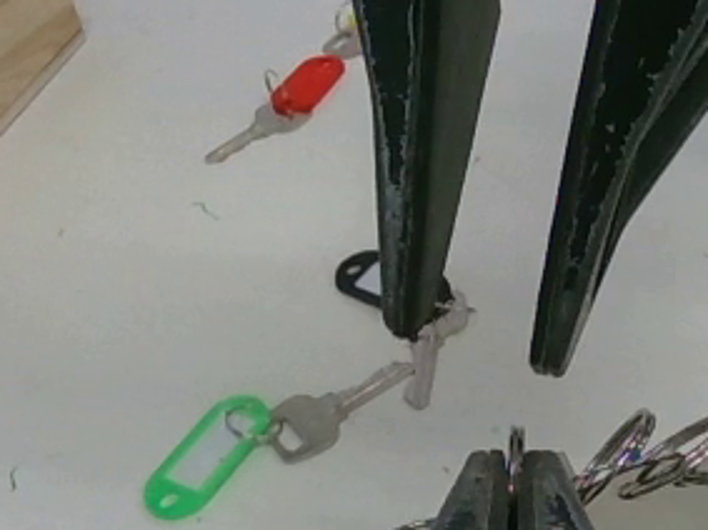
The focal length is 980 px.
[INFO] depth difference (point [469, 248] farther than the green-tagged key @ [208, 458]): 54 mm
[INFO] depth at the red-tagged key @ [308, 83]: 469 mm
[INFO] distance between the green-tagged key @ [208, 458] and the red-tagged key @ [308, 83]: 215 mm
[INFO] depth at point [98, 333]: 368 mm
